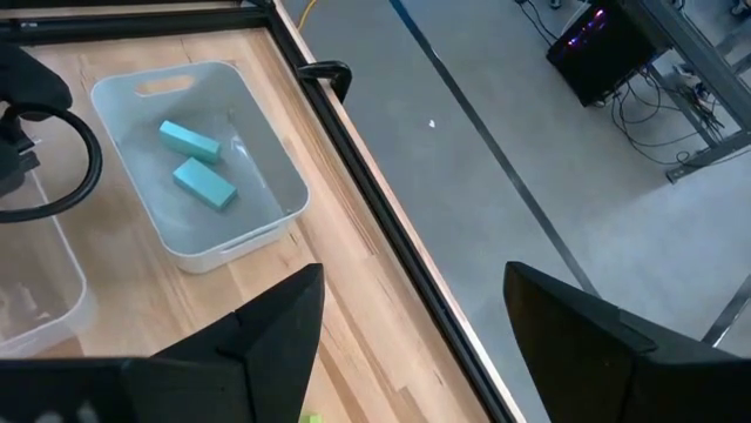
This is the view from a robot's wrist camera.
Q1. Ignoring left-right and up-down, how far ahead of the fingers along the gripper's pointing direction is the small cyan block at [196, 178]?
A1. About 29.9 cm along the axis.

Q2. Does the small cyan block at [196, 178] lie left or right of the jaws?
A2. Hmm, left.

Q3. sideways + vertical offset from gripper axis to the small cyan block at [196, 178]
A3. The gripper should go 21.3 cm to the left and 5.4 cm down.

